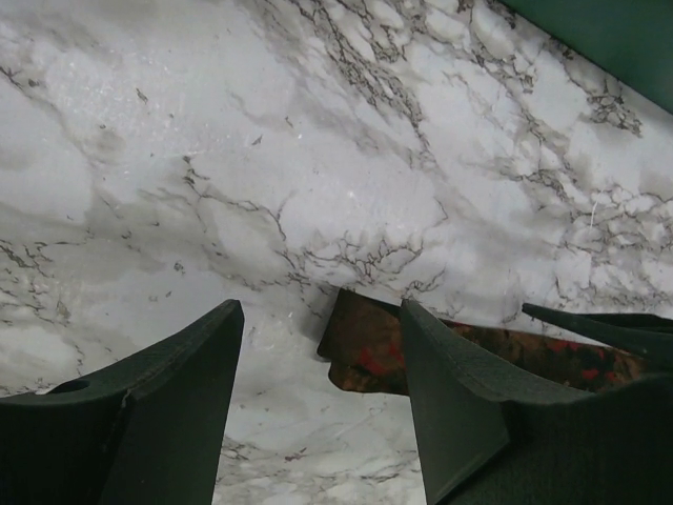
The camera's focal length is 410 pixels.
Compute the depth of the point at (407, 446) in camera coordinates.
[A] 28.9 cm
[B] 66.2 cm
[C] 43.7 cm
[A]

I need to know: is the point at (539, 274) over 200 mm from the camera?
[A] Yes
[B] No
[A]

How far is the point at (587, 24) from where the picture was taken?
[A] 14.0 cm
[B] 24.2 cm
[B]

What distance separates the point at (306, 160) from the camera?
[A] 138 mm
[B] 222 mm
[B]

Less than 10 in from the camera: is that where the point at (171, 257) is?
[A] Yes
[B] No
[A]

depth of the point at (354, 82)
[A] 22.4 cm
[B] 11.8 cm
[A]

